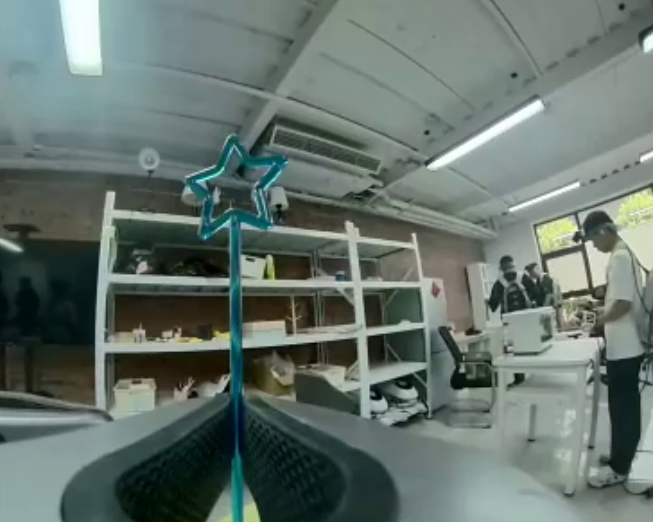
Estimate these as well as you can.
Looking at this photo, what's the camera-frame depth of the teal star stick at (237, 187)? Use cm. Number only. 275.1
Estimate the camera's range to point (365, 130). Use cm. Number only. 241.1
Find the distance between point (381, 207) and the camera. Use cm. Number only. 387.5
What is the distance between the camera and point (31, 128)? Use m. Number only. 1.399
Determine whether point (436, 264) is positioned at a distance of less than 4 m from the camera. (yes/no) No.
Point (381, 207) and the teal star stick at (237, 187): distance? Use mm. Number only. 2030
